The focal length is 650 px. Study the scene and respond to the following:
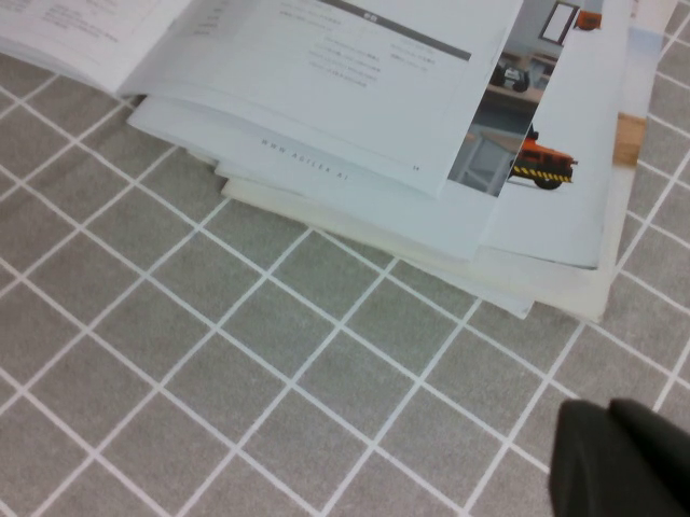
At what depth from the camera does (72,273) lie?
0.34 metres

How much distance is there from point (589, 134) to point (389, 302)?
16.5cm

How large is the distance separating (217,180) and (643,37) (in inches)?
11.71

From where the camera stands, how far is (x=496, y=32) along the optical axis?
425 mm

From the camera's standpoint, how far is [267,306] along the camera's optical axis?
1.089 feet

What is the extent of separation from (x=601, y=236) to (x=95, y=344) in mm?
266

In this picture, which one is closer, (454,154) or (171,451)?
(171,451)

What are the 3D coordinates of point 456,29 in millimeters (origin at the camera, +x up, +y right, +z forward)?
(156, 73, 422)

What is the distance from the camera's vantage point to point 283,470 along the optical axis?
0.29m

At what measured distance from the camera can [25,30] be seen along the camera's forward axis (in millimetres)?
407

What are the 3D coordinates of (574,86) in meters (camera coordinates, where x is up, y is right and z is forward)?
(0.116, 0.144, 0.409)

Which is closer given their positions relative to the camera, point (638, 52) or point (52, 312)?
point (52, 312)

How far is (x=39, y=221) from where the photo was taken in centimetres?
34.9

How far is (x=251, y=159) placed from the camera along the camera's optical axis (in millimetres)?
363

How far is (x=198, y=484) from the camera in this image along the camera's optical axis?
11.39 inches

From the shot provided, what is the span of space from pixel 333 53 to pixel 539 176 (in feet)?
0.47

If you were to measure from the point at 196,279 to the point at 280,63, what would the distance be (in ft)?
0.48

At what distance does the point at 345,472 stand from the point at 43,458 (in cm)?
13.4

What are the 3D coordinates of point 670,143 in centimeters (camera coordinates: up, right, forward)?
(7.8, 19.8, 39.9)

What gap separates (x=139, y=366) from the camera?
0.31 meters
